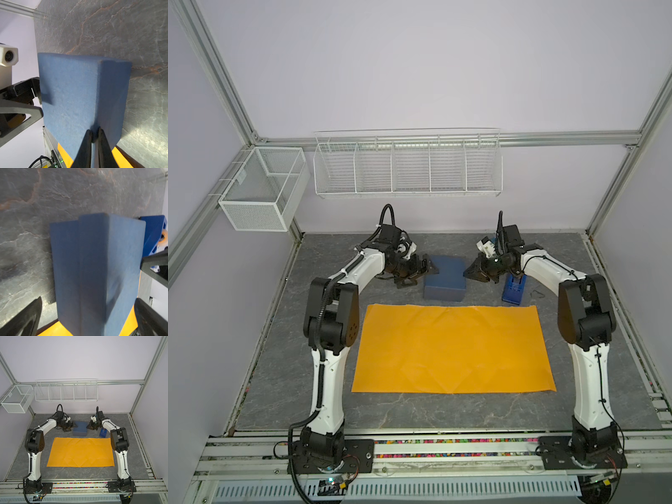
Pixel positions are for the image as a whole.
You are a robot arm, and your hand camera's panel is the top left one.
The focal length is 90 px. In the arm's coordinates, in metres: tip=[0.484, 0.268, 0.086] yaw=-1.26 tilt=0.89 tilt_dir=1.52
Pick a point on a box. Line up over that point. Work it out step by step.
Box: pixel (72, 87)
Where the gripper would land: (109, 124)
Offset right in the image ≈ -0.029 m
Offset up in the image ≈ 0.041 m
Image right, in the arm's axes = (cos(yaw), sin(yaw)) = (cos(-1.26), sin(-1.26)) = (0.306, -0.952)
Image up, in the arm's axes = (-sin(yaw), cos(yaw)) = (0.952, 0.306)
Move = offset right · image right + offset up · image up = -0.029 · (0.306, -0.952) + 0.041 · (0.952, 0.306) = (0.030, 0.040) m
Target = tip + move = (0.484, 0.268) + (0.030, 0.040) = (0.514, 0.308) m
Distance to move = √(0.030² + 0.040²) = 0.050 m
Lined up already (within 0.02 m)? 0.050 ≥ 0.02, so no
